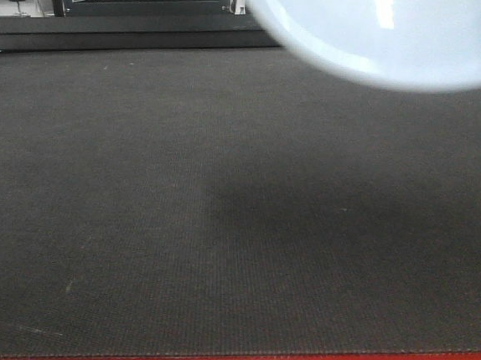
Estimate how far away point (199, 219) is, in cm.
34.0
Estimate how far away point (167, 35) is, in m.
1.038
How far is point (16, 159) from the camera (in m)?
0.454
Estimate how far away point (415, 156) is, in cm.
44.3
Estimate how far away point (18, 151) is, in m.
0.473
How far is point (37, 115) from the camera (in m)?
0.590
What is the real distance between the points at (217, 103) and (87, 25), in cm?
56.5
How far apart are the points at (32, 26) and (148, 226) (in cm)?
89.9
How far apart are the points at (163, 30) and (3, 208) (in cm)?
76.7
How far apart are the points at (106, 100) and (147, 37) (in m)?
0.447
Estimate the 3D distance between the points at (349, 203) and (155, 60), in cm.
67.4
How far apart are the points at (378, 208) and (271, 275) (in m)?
0.129
